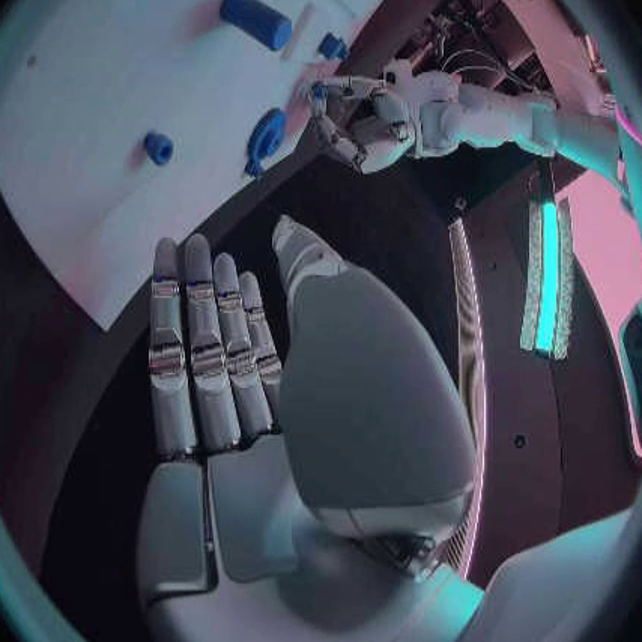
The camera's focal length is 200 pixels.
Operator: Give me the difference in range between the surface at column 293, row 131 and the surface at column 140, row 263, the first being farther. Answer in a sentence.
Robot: The range offset of the surface at column 293, row 131 beyond the surface at column 140, row 263 is 14.2cm.
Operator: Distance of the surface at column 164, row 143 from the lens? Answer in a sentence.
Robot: The depth at the surface at column 164, row 143 is 7.1cm.
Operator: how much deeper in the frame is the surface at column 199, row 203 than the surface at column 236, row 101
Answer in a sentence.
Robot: Relative to the camera, the surface at column 199, row 203 is deeper than the surface at column 236, row 101 by 6.0cm.
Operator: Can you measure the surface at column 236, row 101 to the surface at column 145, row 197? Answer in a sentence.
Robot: Going straight from the surface at column 236, row 101 to the surface at column 145, row 197 covers 9.7cm.
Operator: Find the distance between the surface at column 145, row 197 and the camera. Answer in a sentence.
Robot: The distance from the camera to the surface at column 145, row 197 comes out to 10.0cm.
